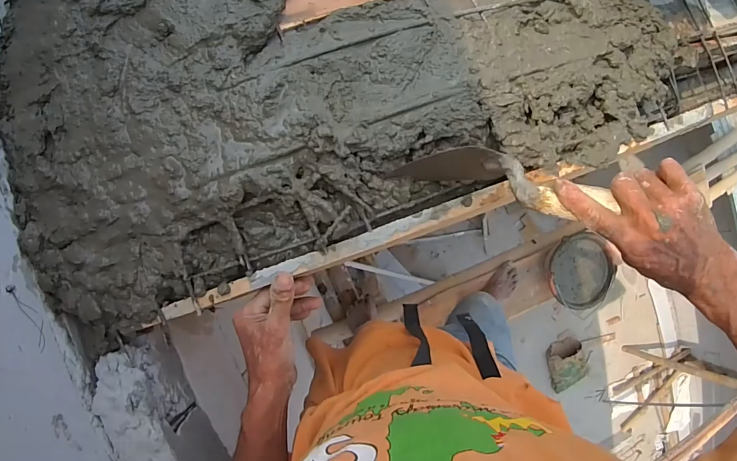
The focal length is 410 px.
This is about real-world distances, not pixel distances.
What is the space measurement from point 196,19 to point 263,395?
1.322ft

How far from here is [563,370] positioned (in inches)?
124.25

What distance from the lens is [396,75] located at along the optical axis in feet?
1.309

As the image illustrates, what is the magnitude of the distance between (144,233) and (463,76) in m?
0.373

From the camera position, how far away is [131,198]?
381 millimetres

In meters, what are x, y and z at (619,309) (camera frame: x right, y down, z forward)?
(2.453, 0.794, 3.427)

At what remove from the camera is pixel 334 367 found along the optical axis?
1.746ft

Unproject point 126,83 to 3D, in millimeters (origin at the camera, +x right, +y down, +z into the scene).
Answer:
(-270, -161, 378)

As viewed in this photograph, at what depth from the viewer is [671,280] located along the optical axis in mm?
251

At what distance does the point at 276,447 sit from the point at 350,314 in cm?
100.1

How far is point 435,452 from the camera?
0.826 feet

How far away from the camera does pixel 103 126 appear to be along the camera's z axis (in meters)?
0.370

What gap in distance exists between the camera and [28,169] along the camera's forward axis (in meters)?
0.359

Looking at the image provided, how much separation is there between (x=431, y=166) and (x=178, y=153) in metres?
0.262

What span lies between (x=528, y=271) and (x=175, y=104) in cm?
124.7

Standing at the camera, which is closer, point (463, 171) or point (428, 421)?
point (428, 421)

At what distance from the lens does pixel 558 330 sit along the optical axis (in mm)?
3437

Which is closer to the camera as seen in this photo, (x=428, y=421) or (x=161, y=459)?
(x=428, y=421)

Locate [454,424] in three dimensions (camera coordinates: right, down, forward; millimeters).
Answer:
(66, 150, 286)

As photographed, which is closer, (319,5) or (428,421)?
(428,421)

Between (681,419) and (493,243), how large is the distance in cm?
385.7
